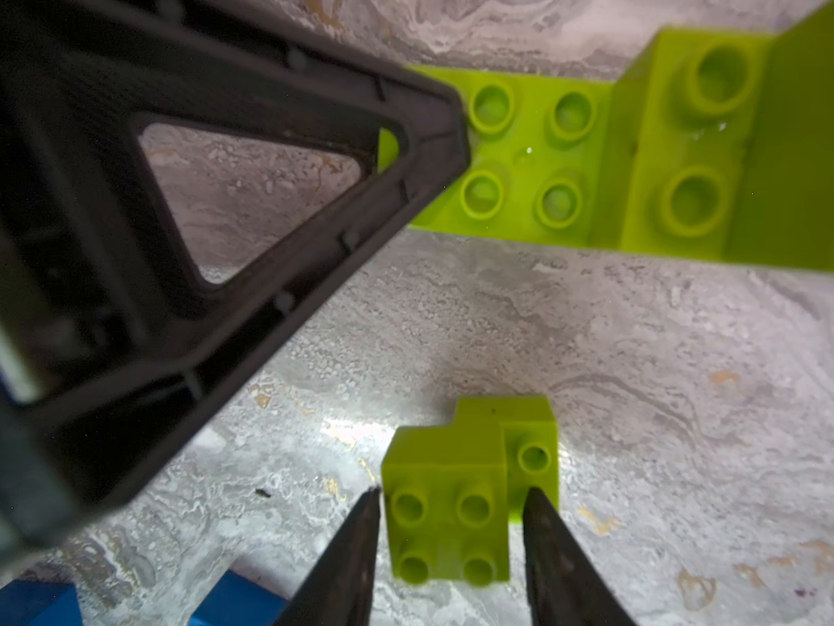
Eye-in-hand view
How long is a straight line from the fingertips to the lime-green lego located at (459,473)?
1.6cm
